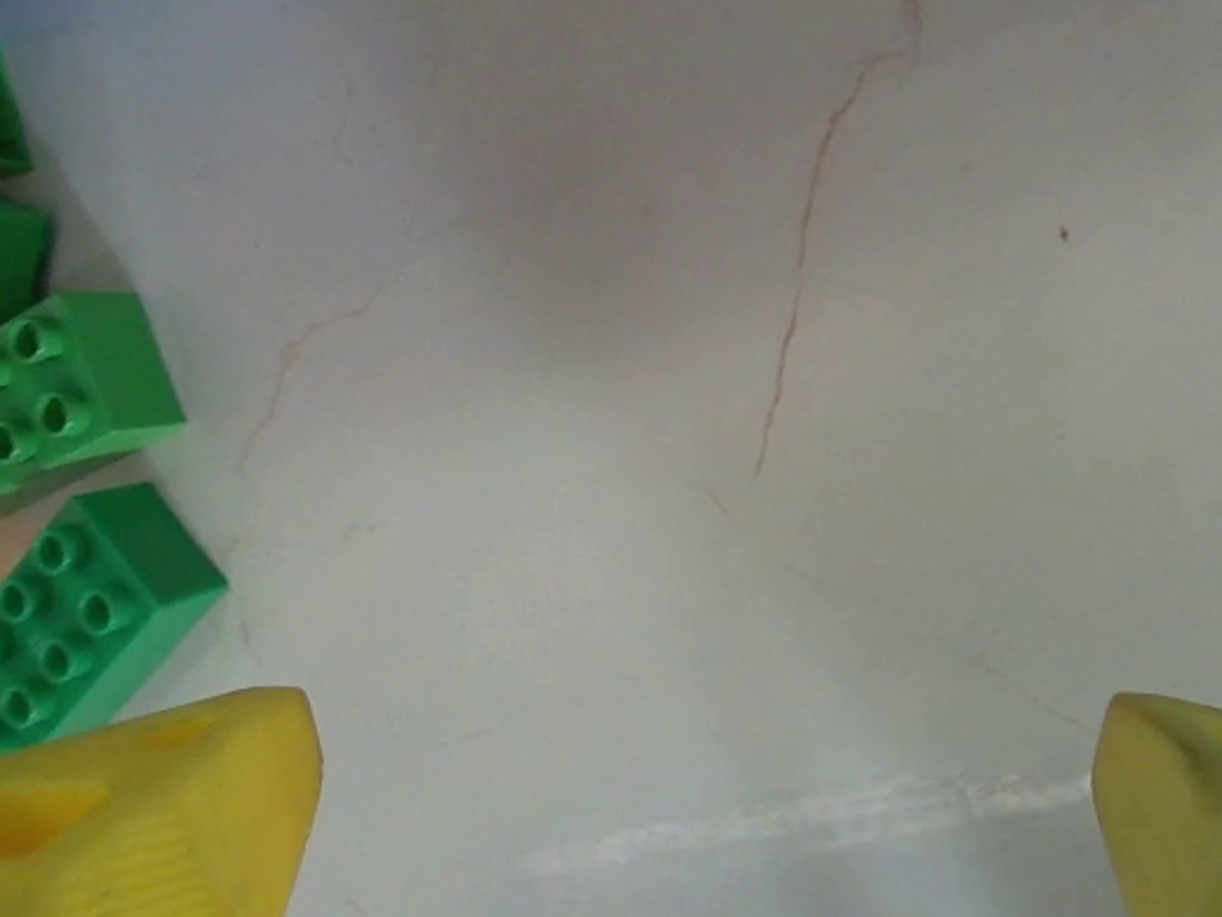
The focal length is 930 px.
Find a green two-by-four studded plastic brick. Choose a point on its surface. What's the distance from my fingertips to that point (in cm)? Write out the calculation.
Where the fingertips would meet: at (709, 737), depth ≈ 9.4 cm
Green two-by-four studded plastic brick: at (113, 584), depth ≈ 18.6 cm
Forward = object depth - fingertip depth = 18.6 - 9.4 = 9.2 cm
Right of the fingertips ≈ -11.9 cm
Down from the fingertips ≈ 0.2 cm
Straight-line distance = √(forward² + right² + down²) = √(9.2² + (-11.9)² + 0.2²) = 15.0 cm
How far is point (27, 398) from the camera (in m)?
0.19
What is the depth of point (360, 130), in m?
0.18
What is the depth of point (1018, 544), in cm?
15.4
